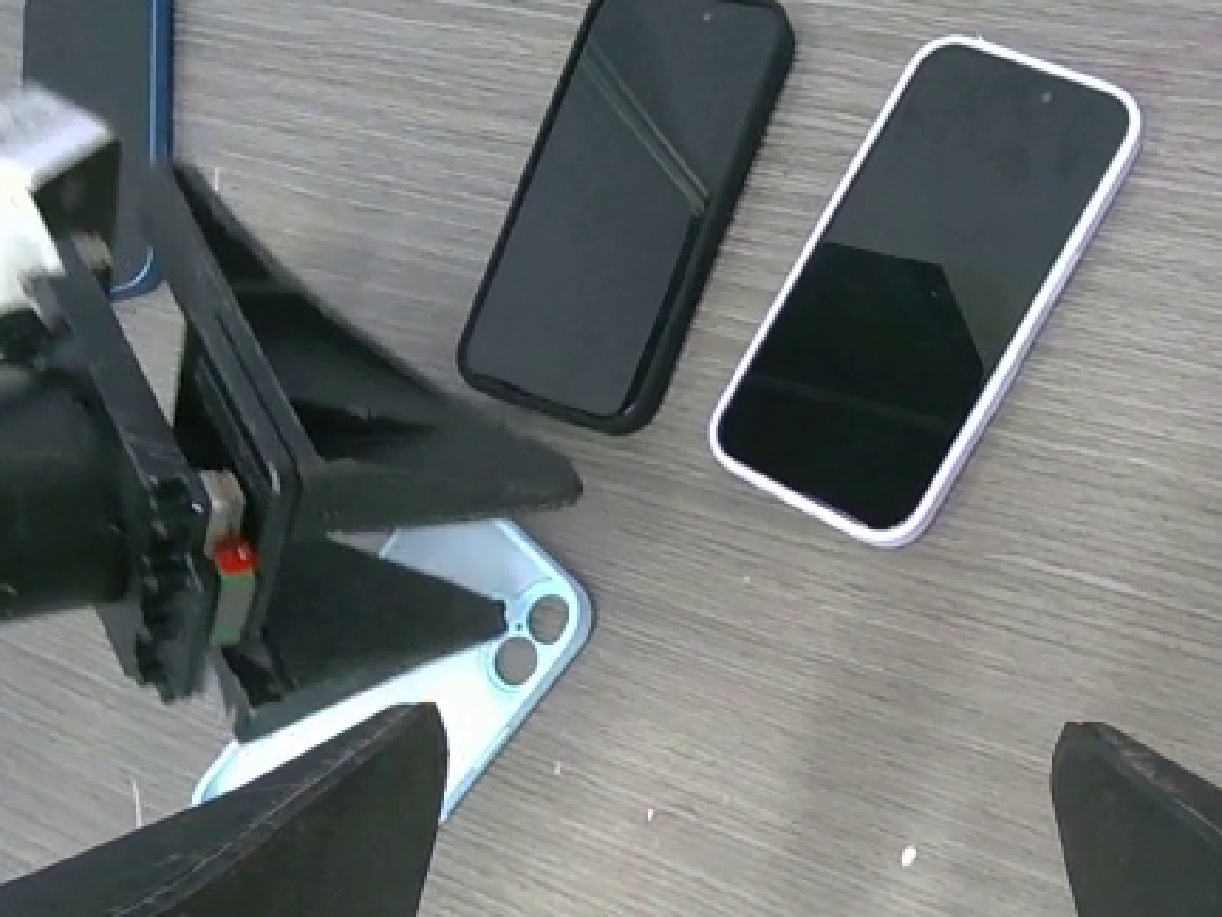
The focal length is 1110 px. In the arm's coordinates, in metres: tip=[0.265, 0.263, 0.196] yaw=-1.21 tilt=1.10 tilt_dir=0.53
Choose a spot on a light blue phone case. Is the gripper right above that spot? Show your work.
Light blue phone case: pixel (490, 556)
Spot straight below the gripper: (946, 798)
Gap right in the image ≈ -0.148 m
Gap up in the image ≈ 0.079 m
Image right, in the arm's axes = (cos(yaw), sin(yaw)) = (cos(-1.21), sin(-1.21)) = (0.353, -0.936)
Image up, in the arm's axes = (-sin(yaw), cos(yaw)) = (0.936, 0.353)
Move = gap right × image right + gap up × image up = -0.148 × (0.353, -0.936) + 0.079 × (0.936, 0.353) = (0.022, 0.166) m
Target = tip + move = (0.265, 0.263) + (0.022, 0.166) = (0.287, 0.429) m
Distance to move = √(0.022² + 0.166²) = 0.167 m
Lined up (within 0.02 m)? 0.167 ≥ 0.02, so no
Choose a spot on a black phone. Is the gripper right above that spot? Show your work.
Black phone: pixel (674, 75)
Spot straight below the gripper: (946, 798)
Gap right in the image ≈ -0.079 m
Gap up in the image ≈ 0.234 m
Image right, in the arm's axes = (cos(yaw), sin(yaw)) = (cos(-1.21), sin(-1.21)) = (0.353, -0.936)
Image up, in the arm's axes = (-sin(yaw), cos(yaw)) = (0.936, 0.353)
Move = gap right × image right + gap up × image up = -0.079 × (0.353, -0.936) + 0.234 × (0.936, 0.353) = (0.191, 0.157) m
Target = tip + move = (0.265, 0.263) + (0.191, 0.157) = (0.456, 0.420) m
Distance to move = √(0.191² + 0.157²) = 0.247 m
Lined up (within 0.02 m)? 0.247 ≥ 0.02, so no
